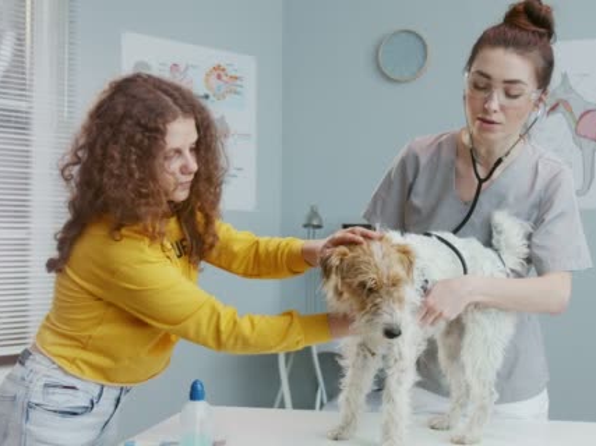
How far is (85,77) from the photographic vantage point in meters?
3.33

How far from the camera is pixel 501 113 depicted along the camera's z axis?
1589 mm

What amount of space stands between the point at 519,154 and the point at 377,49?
243cm

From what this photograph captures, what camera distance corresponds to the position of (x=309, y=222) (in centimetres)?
396

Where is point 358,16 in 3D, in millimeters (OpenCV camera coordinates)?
(332, -1145, 4045)

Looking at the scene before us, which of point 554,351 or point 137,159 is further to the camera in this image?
point 554,351

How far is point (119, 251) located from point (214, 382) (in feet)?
8.11

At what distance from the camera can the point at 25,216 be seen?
3213 millimetres

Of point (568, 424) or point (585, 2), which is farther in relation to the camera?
point (585, 2)

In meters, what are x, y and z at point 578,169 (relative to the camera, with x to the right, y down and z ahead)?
(1.41, -0.27, 3.62)

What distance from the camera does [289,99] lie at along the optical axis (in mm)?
4213

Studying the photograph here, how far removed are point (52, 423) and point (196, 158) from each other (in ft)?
2.12

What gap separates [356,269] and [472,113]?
18.7 inches

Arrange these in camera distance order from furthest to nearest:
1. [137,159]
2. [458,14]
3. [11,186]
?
[458,14]
[11,186]
[137,159]

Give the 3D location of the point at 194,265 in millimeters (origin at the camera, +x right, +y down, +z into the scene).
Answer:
(-247, 102, 1789)

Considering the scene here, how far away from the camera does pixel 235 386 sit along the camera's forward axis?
4.00 meters

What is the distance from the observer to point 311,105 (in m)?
4.16

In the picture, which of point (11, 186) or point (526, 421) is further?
point (11, 186)

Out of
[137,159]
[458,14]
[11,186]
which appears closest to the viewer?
[137,159]

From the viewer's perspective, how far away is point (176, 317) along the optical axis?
60.3 inches

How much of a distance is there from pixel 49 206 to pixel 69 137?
0.32 metres

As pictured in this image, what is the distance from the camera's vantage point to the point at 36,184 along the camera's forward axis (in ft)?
10.6

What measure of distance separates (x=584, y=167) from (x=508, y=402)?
86.9 inches
